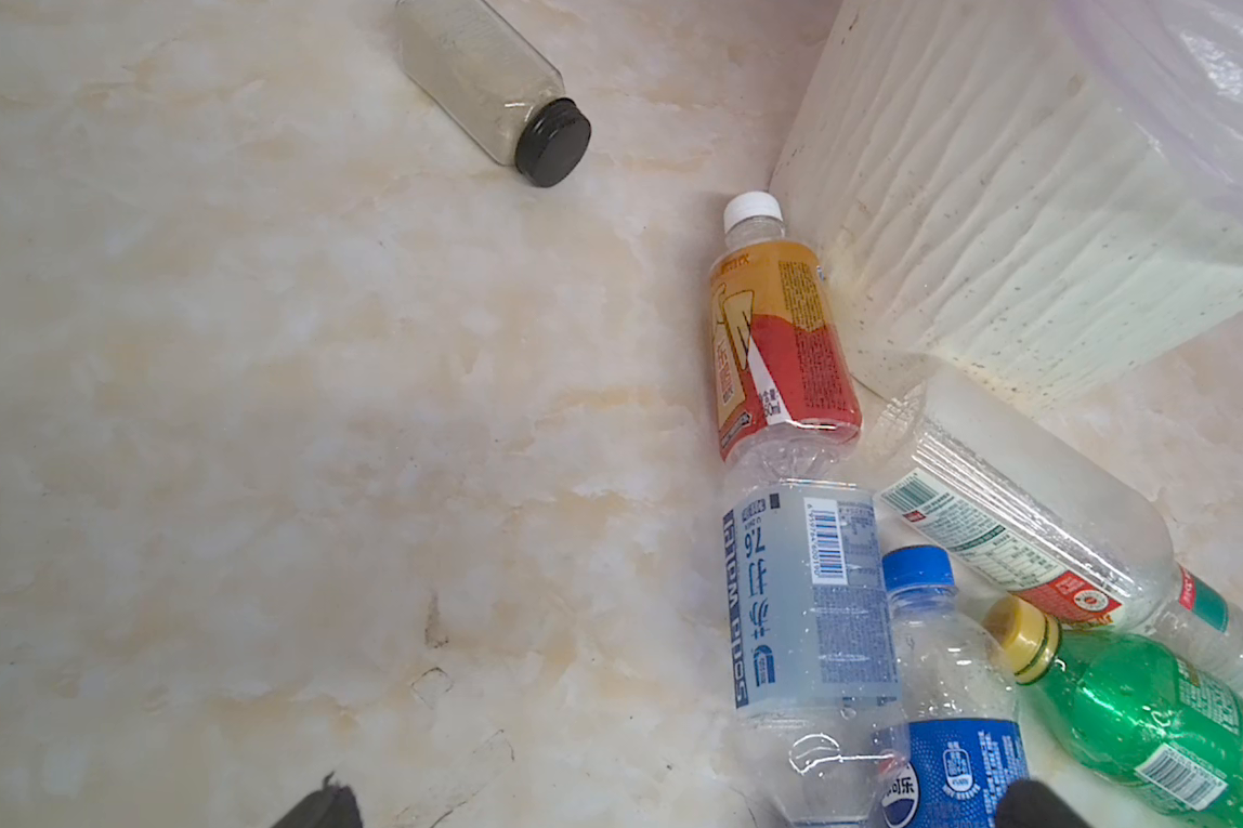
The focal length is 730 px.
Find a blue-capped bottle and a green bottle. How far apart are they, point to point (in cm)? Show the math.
Blue-capped bottle: pixel (952, 779), depth: about 26.0 cm
Green bottle: pixel (1147, 721), depth: about 29.0 cm
Gap across the image: about 9.0 cm
Depth gap = 29.0 - 26.0 = 3.0 cm
Total distance = sqrt(gap across the image^2 + depth gap^2) = sqrt(9.0^2 + 3.0^2) = 9.5 cm
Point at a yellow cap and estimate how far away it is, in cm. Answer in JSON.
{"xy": [1023, 630], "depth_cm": 30.3}
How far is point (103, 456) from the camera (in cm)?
27.9
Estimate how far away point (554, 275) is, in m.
0.364
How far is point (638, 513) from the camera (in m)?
0.325
